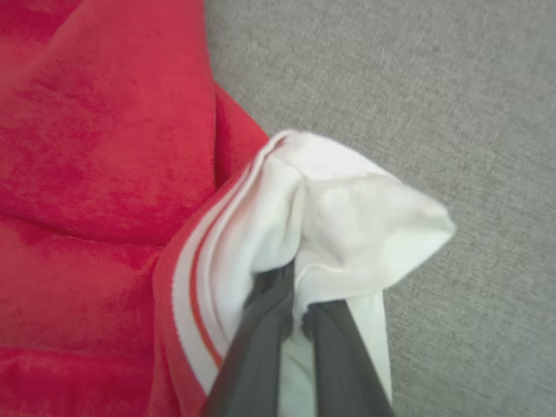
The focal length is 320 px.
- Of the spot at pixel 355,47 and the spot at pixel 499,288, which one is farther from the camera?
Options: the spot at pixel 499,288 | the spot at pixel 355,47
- the spot at pixel 355,47
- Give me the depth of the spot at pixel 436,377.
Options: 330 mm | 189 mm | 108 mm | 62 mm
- 108 mm
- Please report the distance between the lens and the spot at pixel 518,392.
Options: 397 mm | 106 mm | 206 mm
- 106 mm
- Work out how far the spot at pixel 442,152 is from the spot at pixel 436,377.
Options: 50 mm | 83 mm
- 83 mm
